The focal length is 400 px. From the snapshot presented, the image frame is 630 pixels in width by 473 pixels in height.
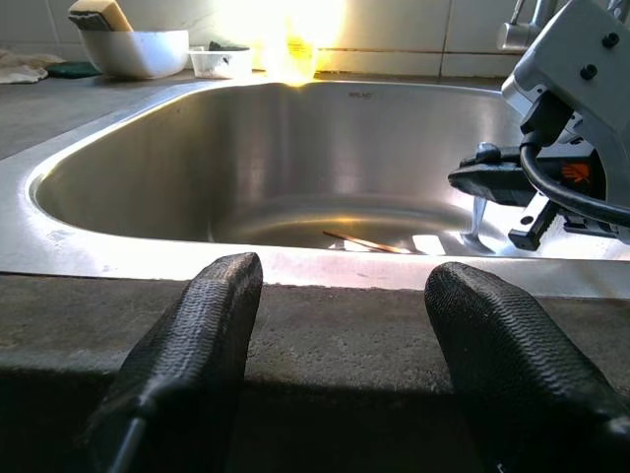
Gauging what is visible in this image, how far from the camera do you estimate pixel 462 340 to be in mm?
86

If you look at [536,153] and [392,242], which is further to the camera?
[392,242]

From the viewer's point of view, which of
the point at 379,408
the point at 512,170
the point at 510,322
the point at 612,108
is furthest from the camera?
the point at 512,170

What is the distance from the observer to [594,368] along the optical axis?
6.0 cm

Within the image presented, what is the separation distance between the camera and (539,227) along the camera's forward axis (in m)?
0.183

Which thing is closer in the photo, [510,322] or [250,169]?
[510,322]

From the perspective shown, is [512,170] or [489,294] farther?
[512,170]

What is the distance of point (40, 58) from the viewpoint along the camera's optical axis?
55.5cm

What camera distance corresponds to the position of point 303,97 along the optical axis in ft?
1.738

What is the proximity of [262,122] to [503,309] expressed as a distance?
1.596ft

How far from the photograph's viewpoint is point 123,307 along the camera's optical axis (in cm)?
11.1

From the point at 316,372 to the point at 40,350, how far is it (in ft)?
0.221

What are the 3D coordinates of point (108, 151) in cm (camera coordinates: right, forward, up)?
(-14.7, 28.4, 6.2)

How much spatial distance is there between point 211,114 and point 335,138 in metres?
0.175

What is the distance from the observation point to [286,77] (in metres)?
0.528

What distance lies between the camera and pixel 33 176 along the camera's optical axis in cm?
20.4

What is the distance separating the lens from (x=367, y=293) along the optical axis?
119mm

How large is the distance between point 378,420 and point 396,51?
1.847 feet

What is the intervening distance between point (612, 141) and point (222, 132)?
0.406 metres

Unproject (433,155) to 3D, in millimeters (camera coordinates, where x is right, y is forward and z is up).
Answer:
(162, 542, 112)

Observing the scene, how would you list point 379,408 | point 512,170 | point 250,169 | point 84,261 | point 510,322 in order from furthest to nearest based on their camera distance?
point 250,169 → point 512,170 → point 84,261 → point 379,408 → point 510,322

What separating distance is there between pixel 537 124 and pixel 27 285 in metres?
0.195

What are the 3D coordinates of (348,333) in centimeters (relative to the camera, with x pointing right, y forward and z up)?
(0.9, 10.4, -2.5)
